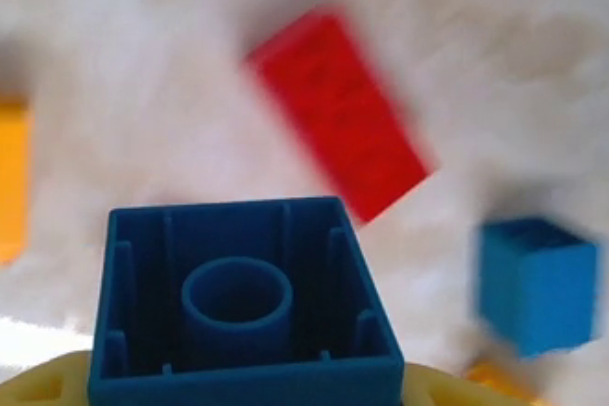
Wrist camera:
- Suppose you stand behind the camera facing the same way. Which shoulder, right or left, is the blue lego seen at column 537, row 268 closer to?
- Right
- Filling the blank in 'the blue lego seen at column 537, row 268 is to the ___ of the red lego seen at column 312, row 65', which word makes it false, right or left?
- Left
